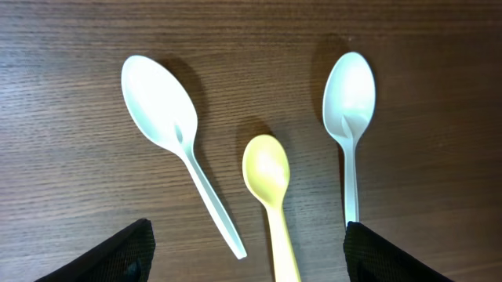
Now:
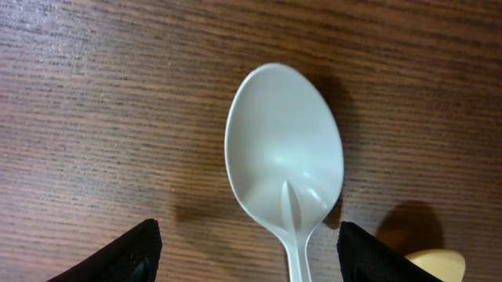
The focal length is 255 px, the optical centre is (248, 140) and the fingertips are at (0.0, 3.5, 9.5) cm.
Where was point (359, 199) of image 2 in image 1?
[218, 122]
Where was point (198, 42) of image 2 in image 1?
[101, 55]
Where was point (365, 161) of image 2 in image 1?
[211, 99]
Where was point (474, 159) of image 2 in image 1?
[267, 85]
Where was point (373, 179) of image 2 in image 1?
[220, 109]
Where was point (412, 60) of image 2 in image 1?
[213, 41]
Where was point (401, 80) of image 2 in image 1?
[211, 52]
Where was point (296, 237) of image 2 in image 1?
[182, 146]
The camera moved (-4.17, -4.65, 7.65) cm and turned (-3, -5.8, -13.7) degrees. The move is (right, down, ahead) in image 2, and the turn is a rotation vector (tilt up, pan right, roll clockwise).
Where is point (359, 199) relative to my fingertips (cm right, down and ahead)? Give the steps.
In image 1: (218, 122)
Lens distortion: small
Without the rotation = (218, 122) rotated by (3, 5.8, 13.7) degrees = (250, 105)
Shift in x = 250 − 359 = -109 px
Pixels from centre = 250 − 248 = 2 px
Depth = (focal length × move right − pixels from centre × move ahead) ÷ shift = (255 × (-4.17) − 2 × 7.65) ÷ (-109) = (-1063.35 − 15.3) ÷ (-109) = -1078.65 ÷ (-109) = 9.9 cm
Right of the camera = (x − centre x) × depth ÷ focal length = (359 − 248) × 9.9 ÷ 255 = 4.3 cm
Down from the camera = (y − centre y) × depth ÷ focal length = (199 − 140) × 9.9 ÷ 255 = 2.3 cm
Offset = (right, down, depth) − fingertips = (4.3, 2.3, 9.9) − (0.0, 3.5, 9.5) = (4.3, -1.2, 0.4) cm
Between the fingers? maybe
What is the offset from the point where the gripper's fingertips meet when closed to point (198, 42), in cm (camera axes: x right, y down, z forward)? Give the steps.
In image 1: (101, 55)
Lens distortion: small
Without the rotation = (101, 55) rotated by (3, 5.8, 13.7) degrees = (155, 16)
Shift in x = 155 − 198 = -43 px
Pixels from centre = 155 − 248 = -93 px
Depth = (focal length × move right − pixels from centre × move ahead) ÷ shift = (255 × (-4.17) − (-93) × 7.65) ÷ (-43) = (-1063.35 − (-711.45)) ÷ (-43) = -351.9 ÷ (-43) = 8.2 cm
Right of the camera = (x − centre x) × depth ÷ focal length = (198 − 248) × 8.2 ÷ 255 = -1.6 cm
Down from the camera = (y − centre y) × depth ÷ focal length = (42 − 140) × 8.2 ÷ 255 = -3.2 cm
Offset = (right, down, depth) − fingertips = (-1.6, -3.2, 8.2) − (0.0, 3.5, 9.5) = (-1.6, -6.7, -1.3) cm
Between the fingers? no
